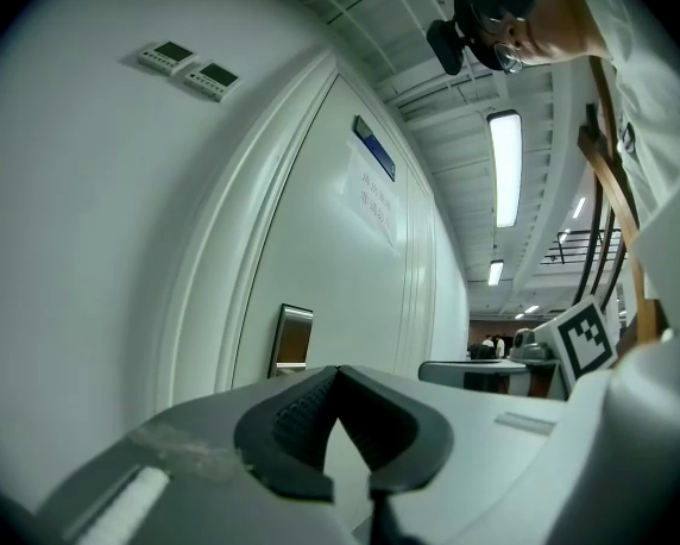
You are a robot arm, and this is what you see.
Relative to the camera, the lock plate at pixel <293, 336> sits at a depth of 30.2 cm.
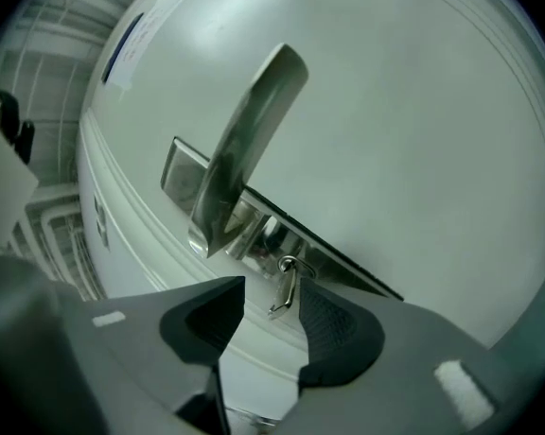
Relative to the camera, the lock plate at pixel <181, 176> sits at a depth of 14.1 cm.
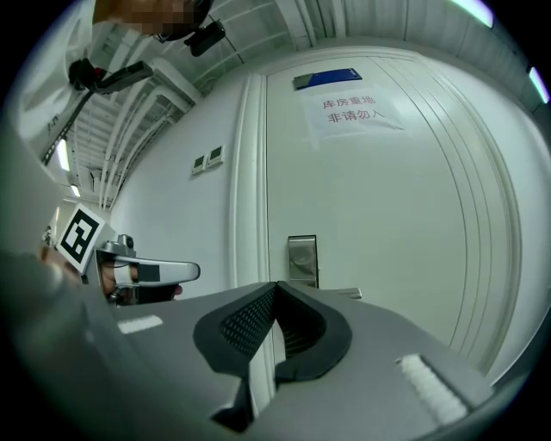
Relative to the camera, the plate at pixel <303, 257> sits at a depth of 30.1 cm.
